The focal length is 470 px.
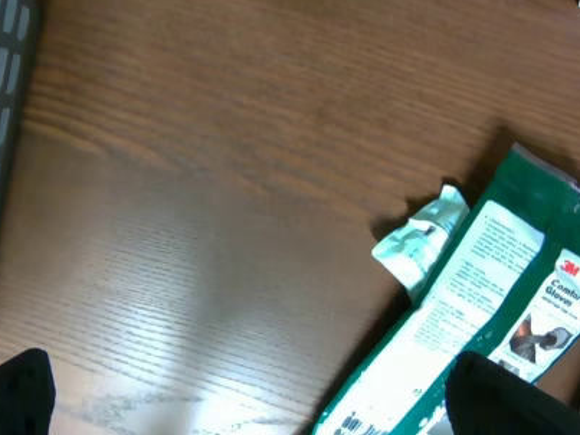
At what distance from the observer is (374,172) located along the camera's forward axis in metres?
0.381

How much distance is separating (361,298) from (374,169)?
0.107m

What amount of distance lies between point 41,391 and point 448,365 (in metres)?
0.338

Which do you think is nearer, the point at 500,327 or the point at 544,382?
the point at 500,327

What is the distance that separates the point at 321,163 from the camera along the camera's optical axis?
0.375 m

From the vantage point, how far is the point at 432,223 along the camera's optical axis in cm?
36.8

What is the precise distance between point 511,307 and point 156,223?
0.278 m

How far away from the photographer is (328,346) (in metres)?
0.399

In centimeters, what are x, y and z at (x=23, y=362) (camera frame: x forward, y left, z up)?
(8.5, 5.1, -2.8)

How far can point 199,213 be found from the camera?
1.218 ft

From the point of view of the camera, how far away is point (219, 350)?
1.281ft

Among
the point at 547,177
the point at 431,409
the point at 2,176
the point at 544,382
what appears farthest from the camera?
the point at 544,382

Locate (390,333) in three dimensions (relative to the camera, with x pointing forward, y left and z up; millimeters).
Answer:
(372, -77, -90)

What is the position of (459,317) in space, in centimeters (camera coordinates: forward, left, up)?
(36.1, -12.5, -7.4)

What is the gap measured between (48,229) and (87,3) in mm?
179

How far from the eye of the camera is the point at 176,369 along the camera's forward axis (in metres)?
0.389

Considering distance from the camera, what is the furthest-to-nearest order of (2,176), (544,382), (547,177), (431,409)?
(544,382) > (431,409) > (547,177) > (2,176)

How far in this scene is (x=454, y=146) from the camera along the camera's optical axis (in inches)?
15.13

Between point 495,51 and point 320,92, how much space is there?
14.0cm

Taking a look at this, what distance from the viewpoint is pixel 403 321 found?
0.367m

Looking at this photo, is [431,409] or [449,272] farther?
[431,409]

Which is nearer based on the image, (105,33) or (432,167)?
(105,33)

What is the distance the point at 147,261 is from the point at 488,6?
33.3cm
